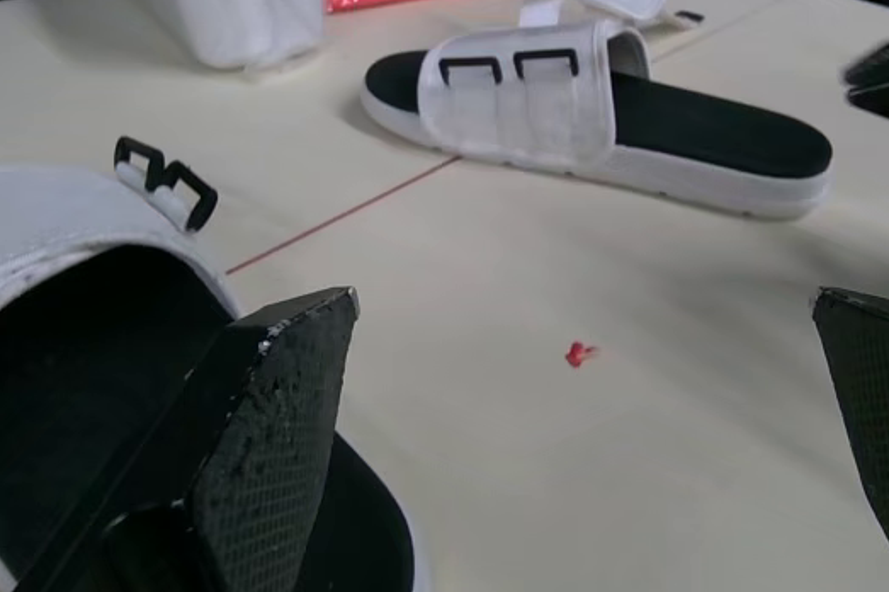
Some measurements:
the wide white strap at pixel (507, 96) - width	0.069 metres
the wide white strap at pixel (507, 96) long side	0.101 metres
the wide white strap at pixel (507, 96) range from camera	0.338 metres
